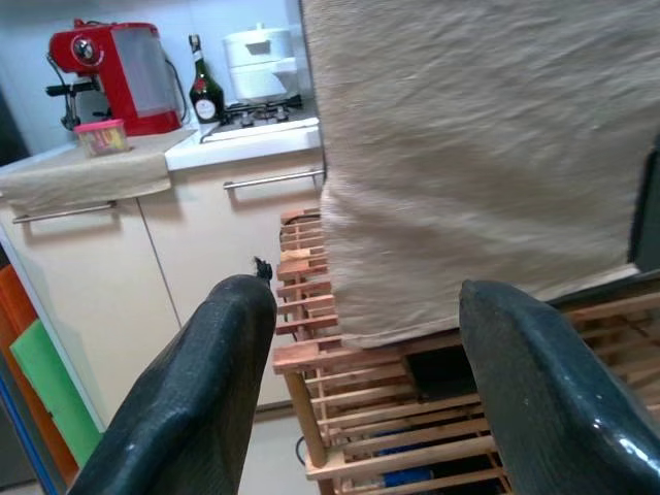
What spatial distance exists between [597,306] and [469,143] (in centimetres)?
26.8

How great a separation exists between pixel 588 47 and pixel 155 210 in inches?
31.67

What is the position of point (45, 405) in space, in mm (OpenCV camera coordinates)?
(-655, 352, 963)

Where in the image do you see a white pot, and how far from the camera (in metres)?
[259,58], 1.027 metres

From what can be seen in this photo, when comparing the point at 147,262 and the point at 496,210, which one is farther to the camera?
the point at 147,262

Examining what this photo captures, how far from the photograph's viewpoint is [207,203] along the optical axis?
2.926 ft

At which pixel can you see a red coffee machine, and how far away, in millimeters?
[108, 72], 1041 millimeters

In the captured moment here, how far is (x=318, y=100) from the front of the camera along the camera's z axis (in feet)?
1.204

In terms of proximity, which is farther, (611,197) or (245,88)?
(245,88)

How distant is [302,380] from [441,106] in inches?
12.81

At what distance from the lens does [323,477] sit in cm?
57.3

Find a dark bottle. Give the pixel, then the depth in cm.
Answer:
(204, 87), 115.2 cm

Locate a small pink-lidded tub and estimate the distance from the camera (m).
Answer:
(101, 135), 0.876 m

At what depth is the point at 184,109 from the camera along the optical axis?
123.0cm

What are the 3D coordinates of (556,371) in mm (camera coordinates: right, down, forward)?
(34, 18, 62)

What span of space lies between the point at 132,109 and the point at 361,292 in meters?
0.928

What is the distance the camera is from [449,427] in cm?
61.0

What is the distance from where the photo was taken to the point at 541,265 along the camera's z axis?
447 millimetres

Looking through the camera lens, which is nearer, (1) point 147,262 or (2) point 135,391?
(2) point 135,391

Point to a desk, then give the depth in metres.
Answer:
(104,170), 0.836 metres

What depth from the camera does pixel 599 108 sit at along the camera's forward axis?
1.236 feet

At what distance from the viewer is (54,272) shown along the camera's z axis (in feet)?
3.032
